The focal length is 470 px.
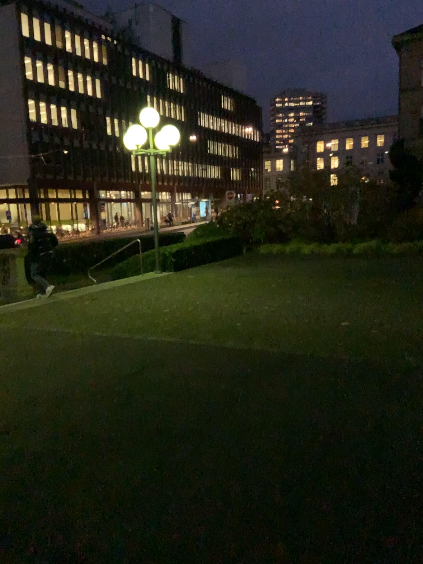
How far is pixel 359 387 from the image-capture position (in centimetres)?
401

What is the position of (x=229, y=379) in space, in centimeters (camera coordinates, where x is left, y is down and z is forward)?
(-17, 97, 440)

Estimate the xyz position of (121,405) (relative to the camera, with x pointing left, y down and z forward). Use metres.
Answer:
(0.74, 1.08, 3.90)

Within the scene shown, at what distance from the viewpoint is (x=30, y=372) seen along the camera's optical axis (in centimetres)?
487

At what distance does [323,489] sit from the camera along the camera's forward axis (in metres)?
2.64

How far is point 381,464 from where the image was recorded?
9.37ft

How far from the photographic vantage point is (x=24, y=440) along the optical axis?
3.39m

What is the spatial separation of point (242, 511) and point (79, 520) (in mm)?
858

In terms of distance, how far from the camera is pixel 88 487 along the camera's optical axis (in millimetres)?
2770

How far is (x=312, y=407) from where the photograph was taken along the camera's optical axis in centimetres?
369

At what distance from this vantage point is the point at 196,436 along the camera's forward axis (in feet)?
10.9

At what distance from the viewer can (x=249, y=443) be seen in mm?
3191

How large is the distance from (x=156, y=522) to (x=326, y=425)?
1.49 meters

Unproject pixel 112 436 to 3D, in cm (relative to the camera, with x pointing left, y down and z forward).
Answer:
(70, 115, 337)
